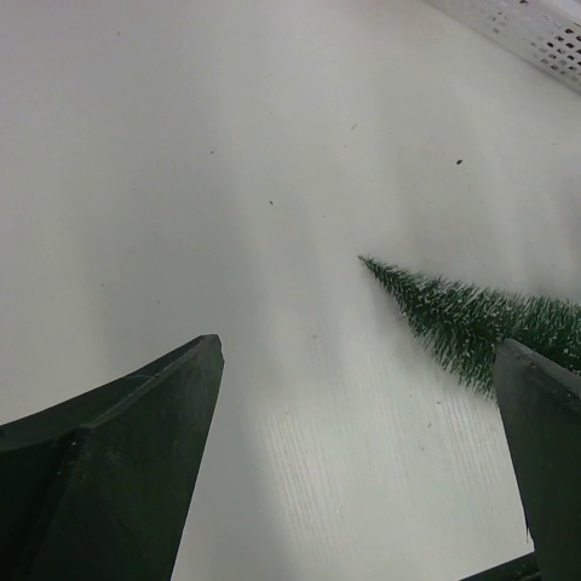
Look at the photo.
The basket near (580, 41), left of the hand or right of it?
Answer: right
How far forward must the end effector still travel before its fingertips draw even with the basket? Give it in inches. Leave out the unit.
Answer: 12.1
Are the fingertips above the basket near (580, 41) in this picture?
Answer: no
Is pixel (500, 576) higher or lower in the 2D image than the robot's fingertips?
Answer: lower
